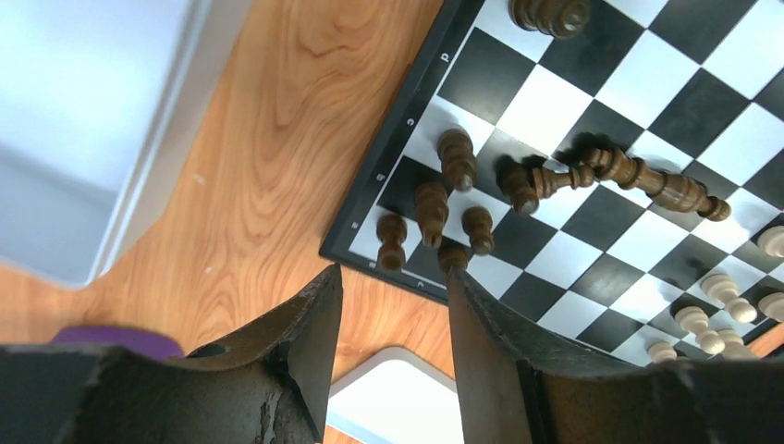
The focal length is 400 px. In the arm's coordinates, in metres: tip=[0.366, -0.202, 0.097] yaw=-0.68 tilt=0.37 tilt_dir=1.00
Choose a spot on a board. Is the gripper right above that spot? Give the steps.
Board: pixel (660, 82)
Where the gripper would land: (401, 196)
Gap right in the picture: about 0.112 m
Gap up in the picture: about 0.060 m
Picture right, in the arm's axes = (cos(yaw), sin(yaw)) = (cos(-0.68), sin(-0.68)) = (0.778, -0.629)
Picture up, in the arm's axes = (-sin(yaw), cos(yaw)) = (0.629, 0.778)
Move = gap right * picture right + gap up * picture up = 0.112 * (0.778, -0.629) + 0.060 * (0.629, 0.778) = (0.125, -0.024) m
Target = tip + move = (0.366, -0.202) + (0.125, -0.024) = (0.491, -0.226) m
Distance to move = sqrt(0.125^2 + (-0.024)^2) = 0.127 m
Lined up (within 0.02 m)? 0.127 >= 0.02, so no
